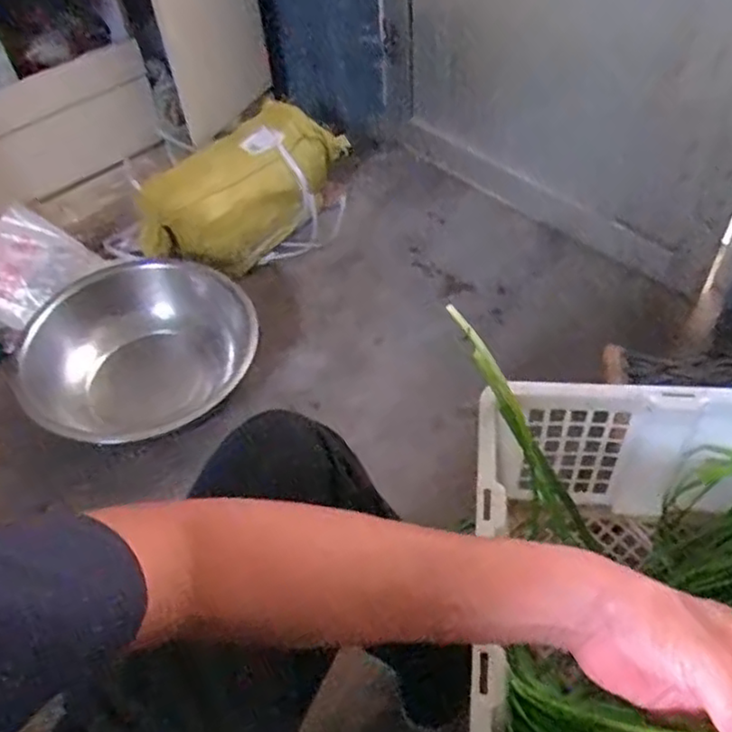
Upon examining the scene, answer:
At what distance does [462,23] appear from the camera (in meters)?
1.211

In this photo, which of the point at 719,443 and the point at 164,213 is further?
the point at 164,213

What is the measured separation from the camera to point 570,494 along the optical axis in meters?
0.656

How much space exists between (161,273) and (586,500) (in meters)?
0.772

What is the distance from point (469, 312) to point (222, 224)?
0.456 m

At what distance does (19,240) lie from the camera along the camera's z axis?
1156 mm

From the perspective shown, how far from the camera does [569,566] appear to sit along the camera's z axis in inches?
14.85

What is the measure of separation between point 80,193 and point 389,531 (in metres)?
1.057

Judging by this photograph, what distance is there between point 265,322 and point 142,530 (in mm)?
919

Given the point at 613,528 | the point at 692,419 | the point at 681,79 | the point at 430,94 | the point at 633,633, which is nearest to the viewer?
the point at 633,633

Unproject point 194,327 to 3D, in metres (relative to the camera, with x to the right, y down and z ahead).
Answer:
(-0.283, -0.063, 1.132)

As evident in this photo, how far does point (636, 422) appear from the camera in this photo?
567 millimetres

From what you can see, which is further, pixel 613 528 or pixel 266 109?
pixel 266 109

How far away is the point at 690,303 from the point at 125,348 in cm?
97.2

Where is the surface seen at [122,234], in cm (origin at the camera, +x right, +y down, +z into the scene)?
(-44.9, -24.2, 126.3)

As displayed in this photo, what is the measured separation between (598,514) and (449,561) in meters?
0.324

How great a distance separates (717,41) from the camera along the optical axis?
36.85 inches

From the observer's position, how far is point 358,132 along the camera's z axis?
150.9 centimetres

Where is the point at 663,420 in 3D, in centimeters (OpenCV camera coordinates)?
(24.0, 4.4, 55.2)

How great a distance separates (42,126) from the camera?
1.171 metres

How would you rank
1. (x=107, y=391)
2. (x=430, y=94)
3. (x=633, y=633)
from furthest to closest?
(x=430, y=94), (x=107, y=391), (x=633, y=633)

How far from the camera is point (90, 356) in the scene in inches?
42.23

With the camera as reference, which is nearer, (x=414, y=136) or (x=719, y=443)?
(x=719, y=443)
